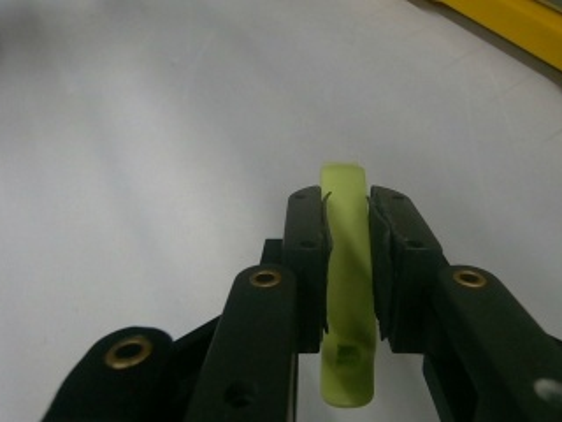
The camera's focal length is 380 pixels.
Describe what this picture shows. A black robotic gripper is holding a long, yellow-green object over a plain pale surface, with something yellow in the top right corner.
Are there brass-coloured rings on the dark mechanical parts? Yes, there are.
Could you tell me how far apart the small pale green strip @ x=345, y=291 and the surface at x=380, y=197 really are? approx 2.5 centimetres
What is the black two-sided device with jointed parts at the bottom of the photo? A gripper
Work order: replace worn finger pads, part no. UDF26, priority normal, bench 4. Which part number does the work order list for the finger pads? The part number listed is UDF26.
